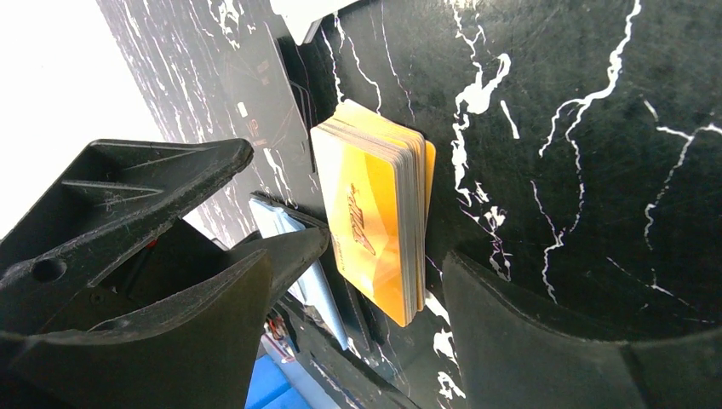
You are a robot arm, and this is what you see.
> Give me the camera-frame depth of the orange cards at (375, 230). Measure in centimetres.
15.4
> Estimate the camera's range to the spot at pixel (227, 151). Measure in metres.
0.141
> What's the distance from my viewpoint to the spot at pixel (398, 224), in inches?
5.5
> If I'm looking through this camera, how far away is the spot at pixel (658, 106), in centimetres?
7.4
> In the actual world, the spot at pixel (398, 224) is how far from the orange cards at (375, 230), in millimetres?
16
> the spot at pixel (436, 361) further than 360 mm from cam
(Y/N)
N
